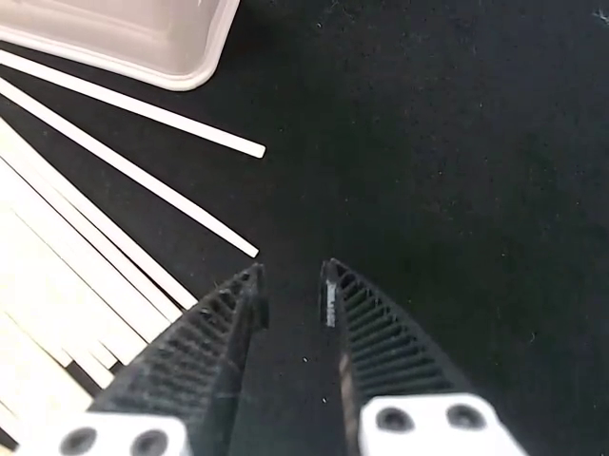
[INFO] pixel x=406, y=385 depth estimate: 3.5 inches
[INFO] more distant: pixel x=449, y=438 or pixel x=46, y=89: pixel x=46, y=89
[INFO] depth reading for pixel x=350, y=154: 8.0 inches
[INFO] lens-to-pixel x=264, y=39 distance: 8.3 inches
[INFO] pixel x=549, y=235 depth value: 8.1 inches
